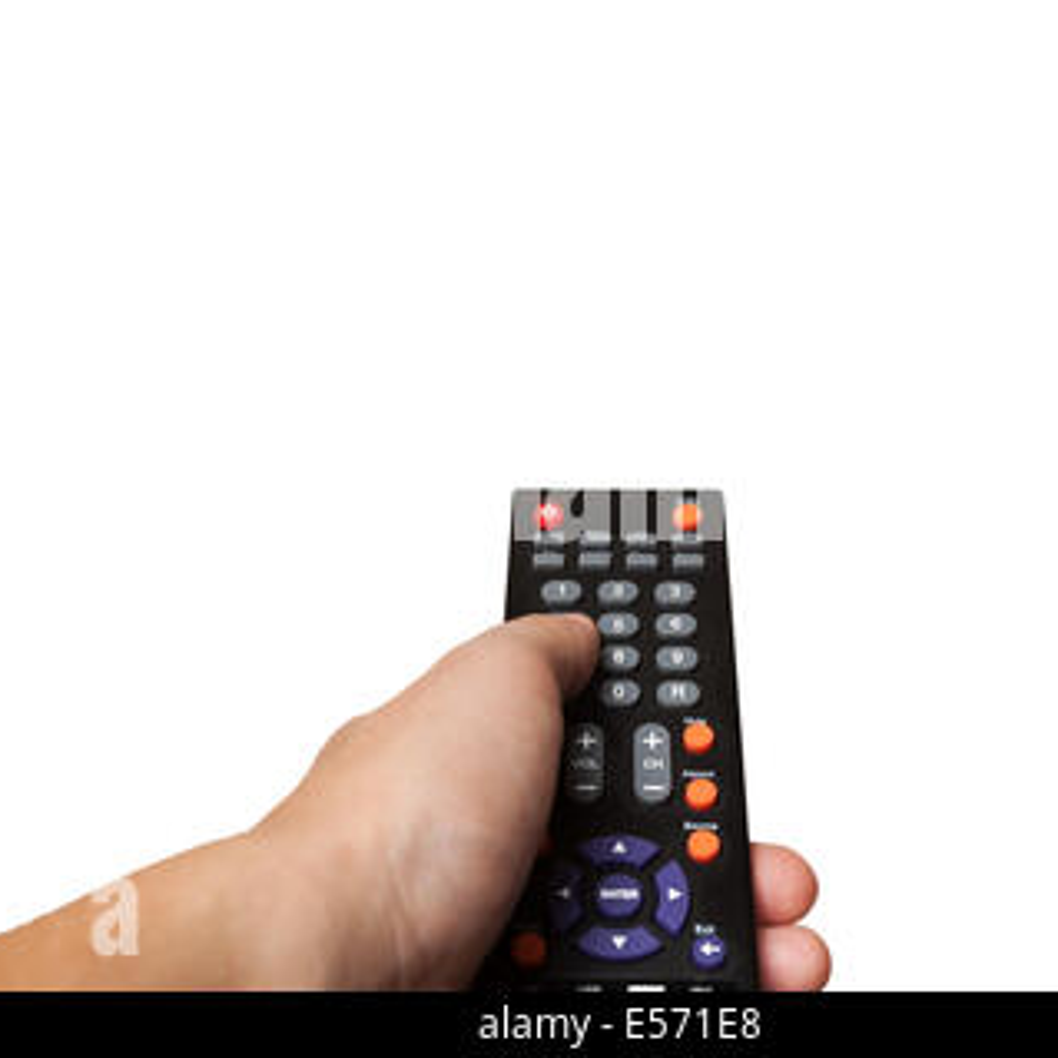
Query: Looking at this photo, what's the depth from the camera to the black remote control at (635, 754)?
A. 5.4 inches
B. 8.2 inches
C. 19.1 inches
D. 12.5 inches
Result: D. 12.5 inches
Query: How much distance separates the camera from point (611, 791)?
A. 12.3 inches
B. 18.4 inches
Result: A. 12.3 inches
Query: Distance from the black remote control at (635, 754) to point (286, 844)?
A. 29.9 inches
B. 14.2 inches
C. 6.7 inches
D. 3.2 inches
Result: D. 3.2 inches
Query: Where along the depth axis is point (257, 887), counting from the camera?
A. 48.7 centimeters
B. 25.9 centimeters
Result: B. 25.9 centimeters
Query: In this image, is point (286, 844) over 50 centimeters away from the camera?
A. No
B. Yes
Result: A. No
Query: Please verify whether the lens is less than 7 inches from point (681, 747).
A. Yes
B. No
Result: B. No
